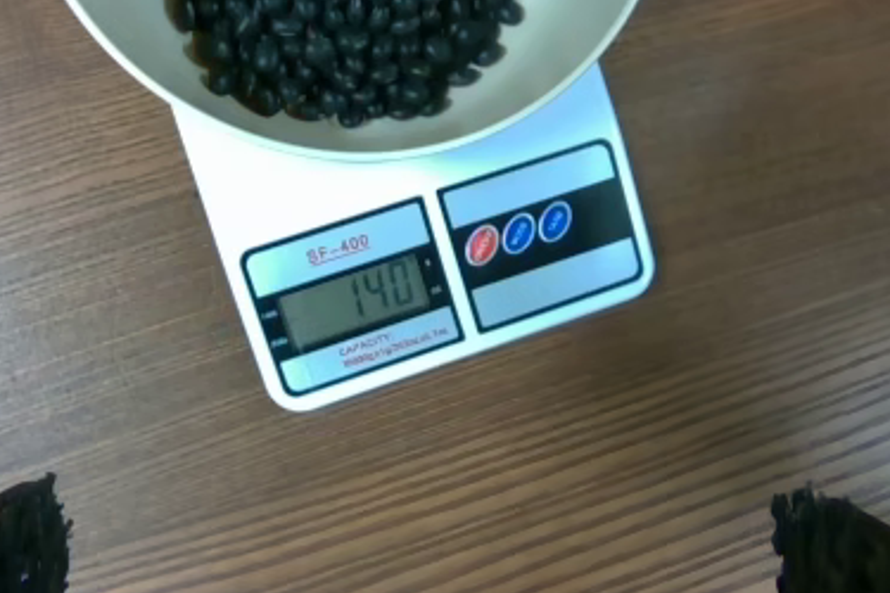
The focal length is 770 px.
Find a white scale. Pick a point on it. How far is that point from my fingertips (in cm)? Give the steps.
Where the fingertips would meet: pixel (434, 530), depth ≈ 9.5 cm
White scale: pixel (404, 264), depth ≈ 28.0 cm
Forward = object depth - fingertip depth = 28.0 - 9.5 = 18.5 cm
Right of the fingertips ≈ -1.3 cm
Down from the fingertips ≈ -3.1 cm
Straight-line distance = sqrt(forward^2 + right^2 + down^2) = sqrt(18.5^2 + (-1.3)^2 + (-3.1)^2) = 18.8 cm
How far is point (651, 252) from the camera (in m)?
0.295
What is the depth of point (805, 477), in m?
0.322
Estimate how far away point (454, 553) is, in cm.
30.2
